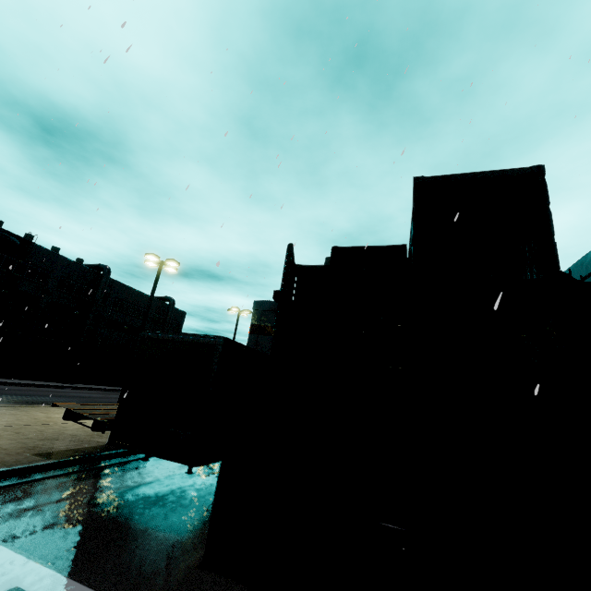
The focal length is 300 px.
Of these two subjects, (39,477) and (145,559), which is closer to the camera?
(145,559)

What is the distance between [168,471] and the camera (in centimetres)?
983

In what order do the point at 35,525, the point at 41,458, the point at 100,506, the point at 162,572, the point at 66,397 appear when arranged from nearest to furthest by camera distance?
the point at 162,572, the point at 35,525, the point at 100,506, the point at 41,458, the point at 66,397

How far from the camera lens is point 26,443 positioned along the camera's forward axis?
971cm

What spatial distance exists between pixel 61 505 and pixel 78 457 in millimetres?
2885

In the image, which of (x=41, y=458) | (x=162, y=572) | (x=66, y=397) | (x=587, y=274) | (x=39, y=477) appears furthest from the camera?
(x=66, y=397)

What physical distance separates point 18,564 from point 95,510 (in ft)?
7.08

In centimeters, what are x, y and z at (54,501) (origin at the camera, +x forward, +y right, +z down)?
(662, -541, 462)

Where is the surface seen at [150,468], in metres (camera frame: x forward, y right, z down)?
(9.84, -4.84, 5.77)

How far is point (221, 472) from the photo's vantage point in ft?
18.0

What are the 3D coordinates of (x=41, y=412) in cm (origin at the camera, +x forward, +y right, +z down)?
(1548, -1332, 612)

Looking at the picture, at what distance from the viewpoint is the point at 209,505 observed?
7594 mm

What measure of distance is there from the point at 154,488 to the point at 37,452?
13.2 feet

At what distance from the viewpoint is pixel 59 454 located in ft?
29.7

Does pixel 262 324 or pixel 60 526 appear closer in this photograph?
pixel 60 526

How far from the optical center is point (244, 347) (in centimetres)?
826

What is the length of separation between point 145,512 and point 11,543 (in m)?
2.37

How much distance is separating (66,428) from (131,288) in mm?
38131

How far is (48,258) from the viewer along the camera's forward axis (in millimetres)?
35500

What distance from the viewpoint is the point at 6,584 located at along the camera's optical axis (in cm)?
406

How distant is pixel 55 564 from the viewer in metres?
4.61

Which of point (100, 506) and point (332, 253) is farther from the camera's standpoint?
point (332, 253)

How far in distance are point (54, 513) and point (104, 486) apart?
1.87 m
